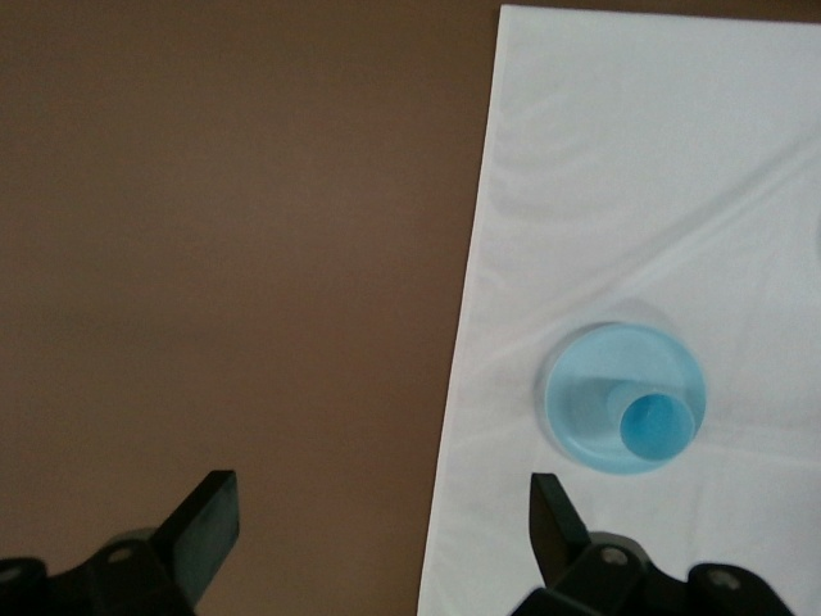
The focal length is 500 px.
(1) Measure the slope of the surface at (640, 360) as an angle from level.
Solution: 1°.
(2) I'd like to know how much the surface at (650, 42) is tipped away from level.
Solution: 0°.
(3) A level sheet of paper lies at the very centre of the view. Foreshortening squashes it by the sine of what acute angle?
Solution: 81°.
